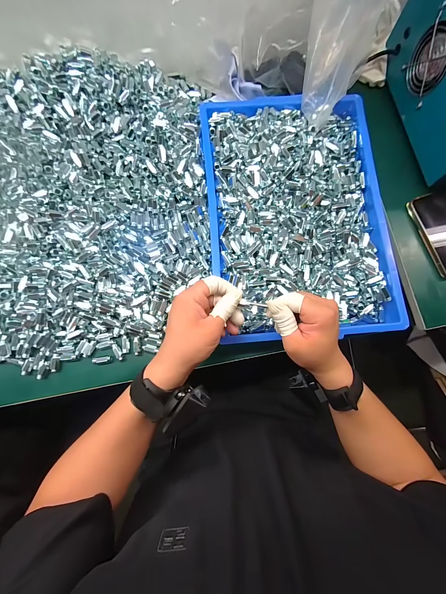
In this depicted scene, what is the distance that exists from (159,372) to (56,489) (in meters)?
0.171

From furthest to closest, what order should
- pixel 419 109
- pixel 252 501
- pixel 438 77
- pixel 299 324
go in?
pixel 419 109
pixel 438 77
pixel 299 324
pixel 252 501

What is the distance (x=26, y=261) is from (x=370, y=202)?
57.4 cm

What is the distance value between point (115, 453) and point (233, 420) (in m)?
0.195

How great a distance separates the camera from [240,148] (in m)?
0.427

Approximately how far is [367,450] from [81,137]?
2.280 ft

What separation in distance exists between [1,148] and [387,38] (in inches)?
28.93

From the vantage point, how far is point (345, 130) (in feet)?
1.456

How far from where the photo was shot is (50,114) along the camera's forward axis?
1.511ft

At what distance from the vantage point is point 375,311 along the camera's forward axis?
15.40 inches

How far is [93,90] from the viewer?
1.520 ft

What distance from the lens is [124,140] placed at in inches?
18.51

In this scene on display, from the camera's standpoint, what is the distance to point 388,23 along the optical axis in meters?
0.453

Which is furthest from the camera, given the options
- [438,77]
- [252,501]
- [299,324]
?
[438,77]

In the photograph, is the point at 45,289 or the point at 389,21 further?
the point at 389,21

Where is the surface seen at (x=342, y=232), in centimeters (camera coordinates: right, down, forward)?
(20.1, -10.7, 40.6)

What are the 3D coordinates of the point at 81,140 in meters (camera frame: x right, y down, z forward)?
(-0.257, -0.285, 0.468)

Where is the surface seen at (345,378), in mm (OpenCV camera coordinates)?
(163, 107, 316)

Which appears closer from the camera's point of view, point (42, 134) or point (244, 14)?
point (244, 14)

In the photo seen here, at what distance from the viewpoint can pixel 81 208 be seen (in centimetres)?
42.9

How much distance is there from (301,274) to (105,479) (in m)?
0.377

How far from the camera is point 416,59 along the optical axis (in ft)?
1.358

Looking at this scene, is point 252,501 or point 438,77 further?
point 438,77
